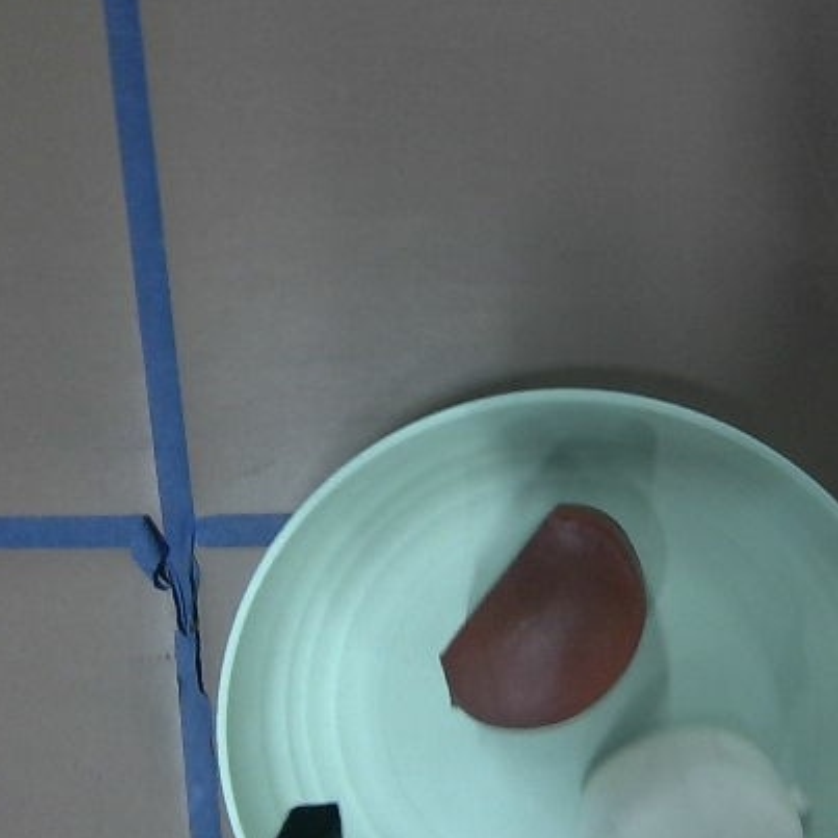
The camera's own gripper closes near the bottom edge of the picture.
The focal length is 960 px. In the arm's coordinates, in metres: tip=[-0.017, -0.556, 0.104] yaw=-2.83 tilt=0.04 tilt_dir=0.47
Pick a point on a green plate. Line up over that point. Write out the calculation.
Green plate: at (782, 641)
Where the gripper would land: (609, 669)
Offset right in the image ≈ 0.052 m
Offset up in the image ≈ -0.003 m
Image right, in the arm's axes = (cos(yaw), sin(yaw)) = (cos(-2.83), sin(-2.83)) = (-0.952, -0.307)
Image up, in the arm's axes = (-sin(yaw), cos(yaw)) = (0.307, -0.952)
Move = offset right × image right + offset up × image up = 0.052 × (-0.952, -0.307) + (-0.003) × (0.307, -0.952) = (-0.050, -0.013) m
Target = tip + move = (-0.017, -0.556) + (-0.050, -0.013) = (-0.067, -0.569) m
Length of the move = √((-0.050)² + (-0.013)²) = 0.052 m
Lined up to begin with (within 0.02 m)? 0.052 ≥ 0.02, so no
